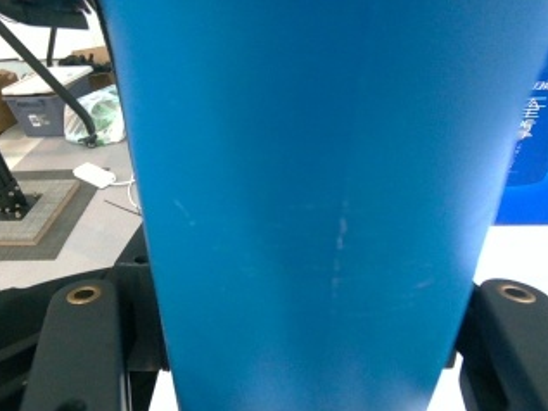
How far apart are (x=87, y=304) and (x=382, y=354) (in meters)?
0.054

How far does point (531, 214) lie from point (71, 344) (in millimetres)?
393

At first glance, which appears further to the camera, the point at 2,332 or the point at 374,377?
the point at 2,332

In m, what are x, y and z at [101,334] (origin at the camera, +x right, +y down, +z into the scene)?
(-0.029, 0.022, 0.061)

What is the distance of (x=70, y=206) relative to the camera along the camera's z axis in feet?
5.331

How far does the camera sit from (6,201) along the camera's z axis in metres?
1.513

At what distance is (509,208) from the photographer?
34.8 cm

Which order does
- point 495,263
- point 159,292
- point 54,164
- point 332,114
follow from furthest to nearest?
1. point 54,164
2. point 495,263
3. point 159,292
4. point 332,114

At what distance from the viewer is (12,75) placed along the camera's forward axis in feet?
8.280

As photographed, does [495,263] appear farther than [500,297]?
Yes

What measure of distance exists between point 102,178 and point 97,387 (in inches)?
76.70

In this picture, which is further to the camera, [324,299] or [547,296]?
[547,296]

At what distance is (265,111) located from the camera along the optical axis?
40mm

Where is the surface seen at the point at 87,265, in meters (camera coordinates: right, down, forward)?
(-0.694, 0.222, 1.339)

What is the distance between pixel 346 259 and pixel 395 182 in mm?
12

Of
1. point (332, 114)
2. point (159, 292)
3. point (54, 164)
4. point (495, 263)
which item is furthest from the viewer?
point (54, 164)

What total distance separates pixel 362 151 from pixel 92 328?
53mm

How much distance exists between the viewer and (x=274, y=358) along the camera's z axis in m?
0.060

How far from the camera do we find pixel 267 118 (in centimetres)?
4.1

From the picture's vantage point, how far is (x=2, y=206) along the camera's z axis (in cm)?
152.3

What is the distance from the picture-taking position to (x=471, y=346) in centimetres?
7.7

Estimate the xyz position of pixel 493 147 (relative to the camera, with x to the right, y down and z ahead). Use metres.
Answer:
(0.027, -0.007, 0.049)

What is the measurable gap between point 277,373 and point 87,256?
4.918ft
